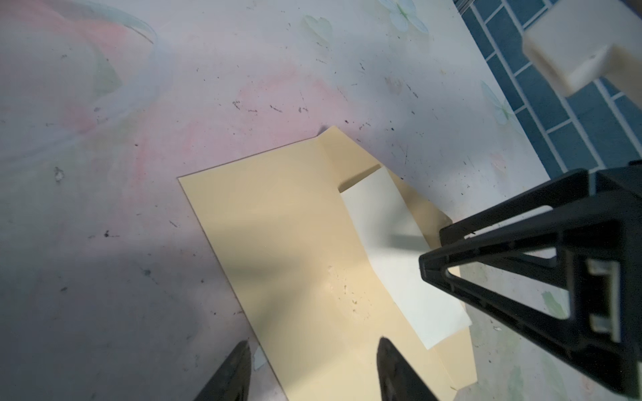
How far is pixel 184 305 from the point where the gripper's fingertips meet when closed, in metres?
0.073

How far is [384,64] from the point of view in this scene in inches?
10.85

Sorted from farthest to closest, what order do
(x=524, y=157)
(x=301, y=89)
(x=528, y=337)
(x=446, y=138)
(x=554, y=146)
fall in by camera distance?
(x=554, y=146) > (x=524, y=157) > (x=446, y=138) > (x=301, y=89) > (x=528, y=337)

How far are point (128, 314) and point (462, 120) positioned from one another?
0.409 meters

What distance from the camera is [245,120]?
0.170 metres

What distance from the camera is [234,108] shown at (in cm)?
16.9

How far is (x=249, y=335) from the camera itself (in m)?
0.128

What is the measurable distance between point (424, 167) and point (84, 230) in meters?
0.279

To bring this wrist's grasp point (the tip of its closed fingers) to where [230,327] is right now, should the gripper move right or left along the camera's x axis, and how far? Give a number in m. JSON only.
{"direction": "left", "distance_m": 0.045}

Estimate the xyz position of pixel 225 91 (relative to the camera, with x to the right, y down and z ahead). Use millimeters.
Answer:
(-66, -91, 171)

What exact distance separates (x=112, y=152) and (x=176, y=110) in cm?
4.5

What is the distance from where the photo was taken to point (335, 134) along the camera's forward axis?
202mm

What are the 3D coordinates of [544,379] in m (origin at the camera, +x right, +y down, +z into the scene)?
(0.238, 0.152, 0.229)

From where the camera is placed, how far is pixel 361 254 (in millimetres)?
176

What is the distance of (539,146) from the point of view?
17.65 inches

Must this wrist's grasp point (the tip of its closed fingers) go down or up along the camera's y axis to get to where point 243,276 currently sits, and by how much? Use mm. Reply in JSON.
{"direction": "up", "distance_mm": 19}

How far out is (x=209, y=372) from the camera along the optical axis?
0.380ft

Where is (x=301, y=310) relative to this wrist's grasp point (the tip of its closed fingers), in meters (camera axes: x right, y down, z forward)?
(-0.006, 0.004, 0.050)

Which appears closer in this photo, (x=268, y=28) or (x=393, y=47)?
(x=268, y=28)

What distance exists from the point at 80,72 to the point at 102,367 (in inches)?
6.06

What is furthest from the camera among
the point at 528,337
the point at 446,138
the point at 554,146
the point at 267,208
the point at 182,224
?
the point at 554,146

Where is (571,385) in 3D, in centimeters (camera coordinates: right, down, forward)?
(28.6, 16.9, 24.5)

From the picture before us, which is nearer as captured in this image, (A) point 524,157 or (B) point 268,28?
(B) point 268,28

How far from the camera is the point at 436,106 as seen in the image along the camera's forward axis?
0.982 feet

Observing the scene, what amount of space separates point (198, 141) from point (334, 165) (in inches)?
4.09

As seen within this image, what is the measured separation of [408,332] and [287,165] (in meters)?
0.152

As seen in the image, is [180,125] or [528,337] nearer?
[528,337]
